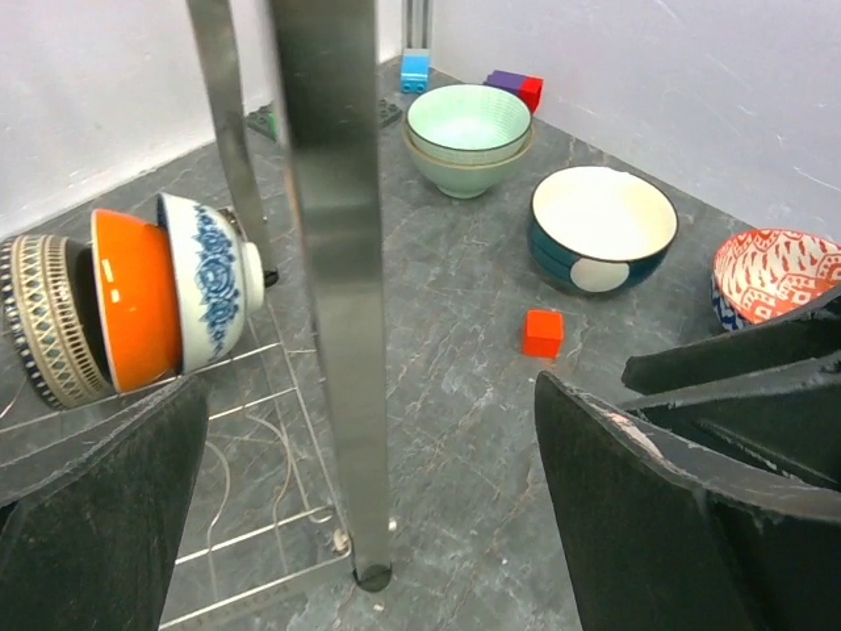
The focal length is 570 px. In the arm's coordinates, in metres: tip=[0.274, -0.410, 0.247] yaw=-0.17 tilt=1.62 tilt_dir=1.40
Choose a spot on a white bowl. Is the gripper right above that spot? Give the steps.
White bowl: pixel (218, 270)
Going straight down, the gripper lands at: (388, 621)
Error right in the image ≈ -0.093 m
Error up in the image ≈ 0.157 m
Image right, in the arm's axes = (cos(yaw), sin(yaw)) = (cos(-0.17), sin(-0.17)) = (0.986, -0.169)
Image up, in the arm's axes = (-sin(yaw), cos(yaw)) = (0.169, 0.986)
Move = error right · image right + error up · image up = -0.093 · (0.986, -0.169) + 0.157 · (0.169, 0.986) = (-0.065, 0.171) m
Goal = tip + move = (0.274, -0.410) + (-0.065, 0.171) = (0.209, -0.239) m
Distance to move = √((-0.065)² + 0.171²) = 0.183 m
Lined up (within 0.02 m)? 0.183 ≥ 0.02, so no
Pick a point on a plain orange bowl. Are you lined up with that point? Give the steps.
Plain orange bowl: pixel (133, 272)
Going straight down, the gripper lands at: (388, 621)
Error right in the image ≈ -0.135 m
Error up in the image ≈ 0.141 m
Image right, in the arm's axes = (cos(yaw), sin(yaw)) = (cos(-0.17), sin(-0.17)) = (0.986, -0.169)
Image up, in the arm's axes = (-sin(yaw), cos(yaw)) = (0.169, 0.986)
Move = error right · image right + error up · image up = -0.135 · (0.986, -0.169) + 0.141 · (0.169, 0.986) = (-0.109, 0.162) m
Goal = tip + move = (0.274, -0.410) + (-0.109, 0.162) = (0.165, -0.248) m
Distance to move = √((-0.109)² + 0.162²) = 0.195 m
Lined up (within 0.02 m)? 0.195 ≥ 0.02, so no
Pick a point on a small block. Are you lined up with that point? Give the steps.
Small block: pixel (543, 334)
Going straight down, the gripper lands at: (388, 621)
Error right in the image ≈ 0.118 m
Error up in the image ≈ 0.182 m
Image right, in the arm's axes = (cos(yaw), sin(yaw)) = (cos(-0.17), sin(-0.17)) = (0.986, -0.169)
Image up, in the arm's axes = (-sin(yaw), cos(yaw)) = (0.169, 0.986)
Move = error right · image right + error up · image up = 0.118 · (0.986, -0.169) + 0.182 · (0.169, 0.986) = (0.147, 0.160) m
Goal = tip + move = (0.274, -0.410) + (0.147, 0.160) = (0.421, -0.250) m
Distance to move = √(0.147² + 0.160²) = 0.217 m
Lined up (within 0.02 m)? 0.217 ≥ 0.02, so no
